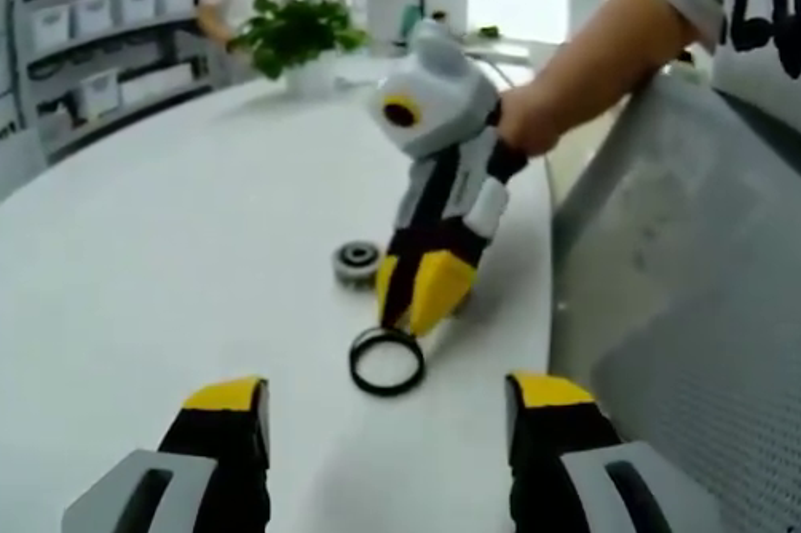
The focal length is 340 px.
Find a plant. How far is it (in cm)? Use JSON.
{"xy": [284, 37], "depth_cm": 74.3}
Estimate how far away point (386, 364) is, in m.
0.197
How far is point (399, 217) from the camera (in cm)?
25.5
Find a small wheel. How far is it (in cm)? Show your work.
Location: (359, 257)
Opposite edges: (356, 241), (356, 286)
Apparent size = 286 - 241 = 45 px
True size ≈ 3.6 cm
Depth = focal length × true size / apparent size = 340 × 3.6 / 45 = 27.2 cm
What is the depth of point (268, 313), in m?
0.233
